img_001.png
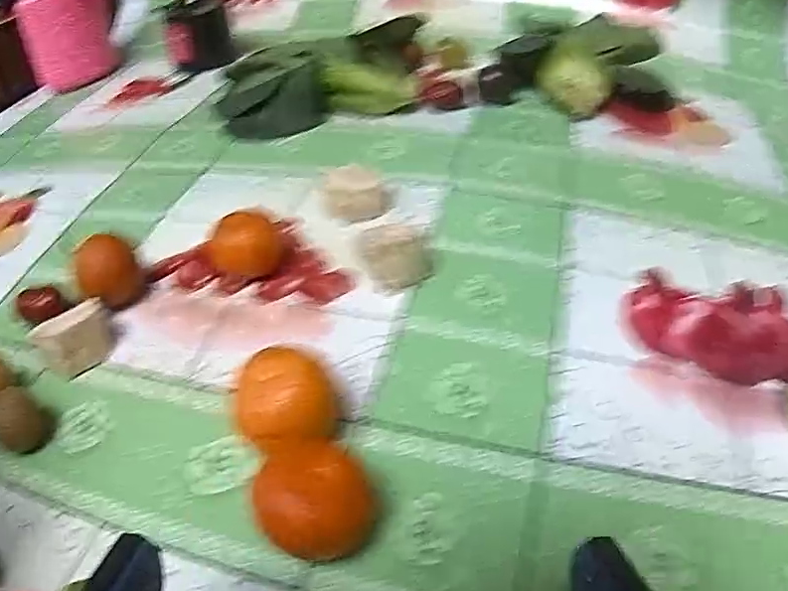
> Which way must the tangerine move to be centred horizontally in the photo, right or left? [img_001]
right
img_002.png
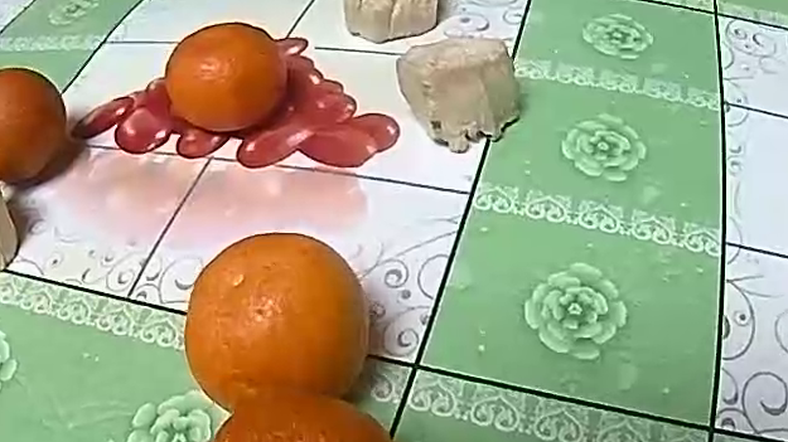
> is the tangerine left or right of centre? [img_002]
left
